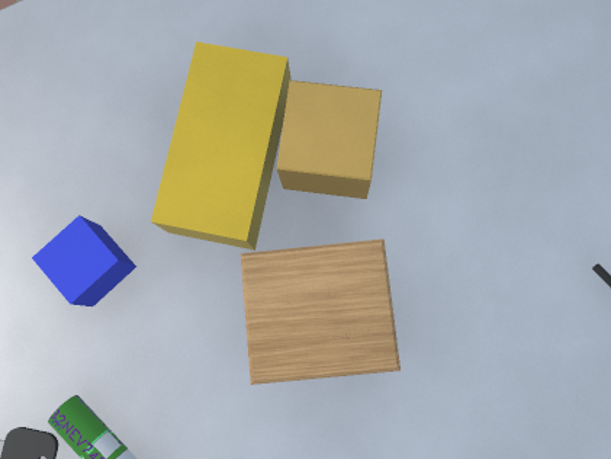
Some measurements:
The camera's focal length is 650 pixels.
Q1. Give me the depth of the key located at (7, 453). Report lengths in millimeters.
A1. 257

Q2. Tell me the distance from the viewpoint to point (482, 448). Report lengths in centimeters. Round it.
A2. 25

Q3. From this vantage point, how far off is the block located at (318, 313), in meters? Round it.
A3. 0.20

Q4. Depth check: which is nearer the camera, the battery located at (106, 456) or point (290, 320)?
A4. point (290, 320)

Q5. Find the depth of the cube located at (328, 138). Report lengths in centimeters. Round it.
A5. 24

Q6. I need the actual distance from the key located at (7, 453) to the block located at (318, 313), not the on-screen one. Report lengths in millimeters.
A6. 146

